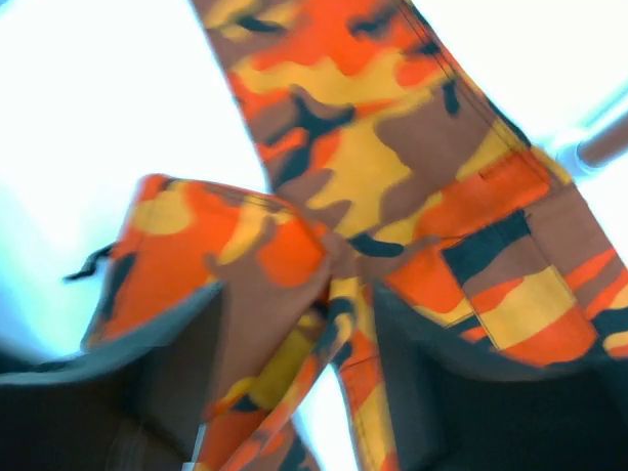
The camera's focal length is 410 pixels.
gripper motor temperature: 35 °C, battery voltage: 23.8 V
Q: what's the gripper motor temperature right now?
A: 35 °C
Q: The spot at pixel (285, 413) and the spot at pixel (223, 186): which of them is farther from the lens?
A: spot at pixel (223, 186)
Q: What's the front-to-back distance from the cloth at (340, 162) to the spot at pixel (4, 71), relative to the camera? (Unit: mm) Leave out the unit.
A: 88
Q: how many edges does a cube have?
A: a cube has 12 edges.
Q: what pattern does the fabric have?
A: it has a camouflage pattern in orange, yellow, brown and a dark blue-green.
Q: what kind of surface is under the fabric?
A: it's a plain, bright white surface.
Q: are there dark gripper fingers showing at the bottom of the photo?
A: yes, there are
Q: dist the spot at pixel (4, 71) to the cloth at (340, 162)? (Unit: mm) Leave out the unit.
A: 397
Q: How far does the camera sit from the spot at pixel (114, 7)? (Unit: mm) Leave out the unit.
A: 441
